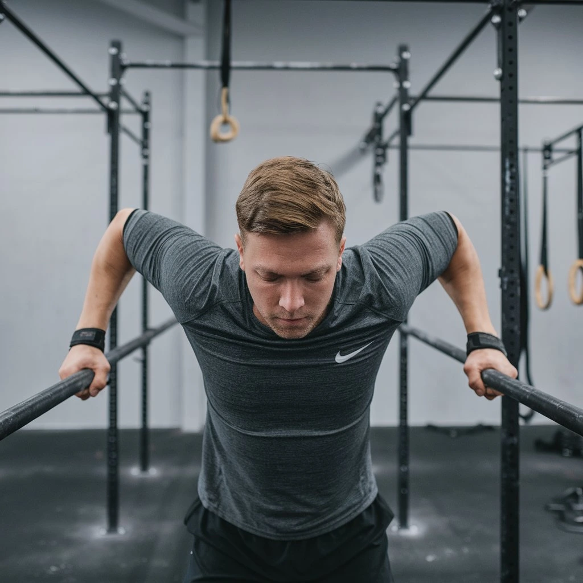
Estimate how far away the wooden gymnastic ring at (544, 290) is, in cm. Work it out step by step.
Endpoints: (543, 265), (543, 310)
Actual size ≈ 26.9 cm
Apparent size = 310 - 265 = 45 px
Focal length ≈ 530 px
Distance from the camera = focal length × actual size / apparent size = 530 × 26.9 / 45 = 316.8 cm
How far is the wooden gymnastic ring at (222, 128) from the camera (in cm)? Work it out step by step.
Endpoints: (209, 128), (238, 128)
Actual size ≈ 12.7 cm
Apparent size = 238 - 209 = 29 px
Distance from the camera = focal length × actual size / apparent size = 530 × 12.7 / 29 = 232.1 cm
